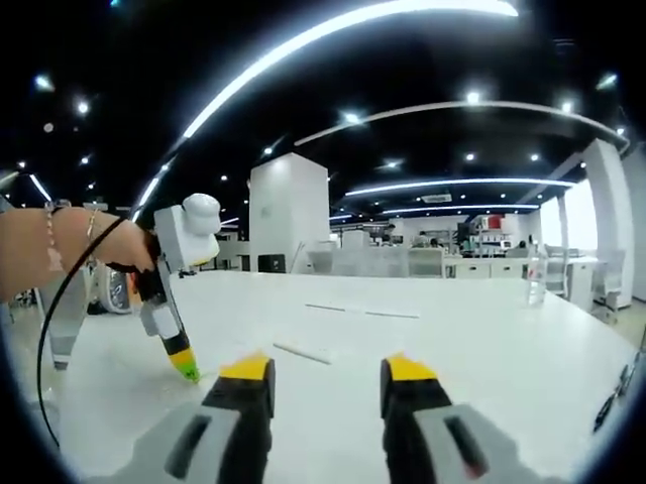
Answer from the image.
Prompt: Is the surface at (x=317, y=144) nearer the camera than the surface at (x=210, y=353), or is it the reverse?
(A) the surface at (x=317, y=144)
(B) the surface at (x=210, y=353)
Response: (B)

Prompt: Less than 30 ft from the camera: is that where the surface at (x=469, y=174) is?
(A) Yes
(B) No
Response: (A)

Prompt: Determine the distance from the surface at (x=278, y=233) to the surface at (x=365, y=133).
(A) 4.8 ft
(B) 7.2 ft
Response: (B)

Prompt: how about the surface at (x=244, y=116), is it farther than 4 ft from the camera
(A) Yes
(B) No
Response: (A)

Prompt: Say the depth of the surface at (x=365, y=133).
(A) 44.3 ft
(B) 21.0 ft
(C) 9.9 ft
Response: (C)

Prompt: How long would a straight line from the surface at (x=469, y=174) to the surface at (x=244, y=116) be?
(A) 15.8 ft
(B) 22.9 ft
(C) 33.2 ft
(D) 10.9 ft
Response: (A)

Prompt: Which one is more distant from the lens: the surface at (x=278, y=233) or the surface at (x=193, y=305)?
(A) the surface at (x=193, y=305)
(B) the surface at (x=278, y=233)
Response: (B)

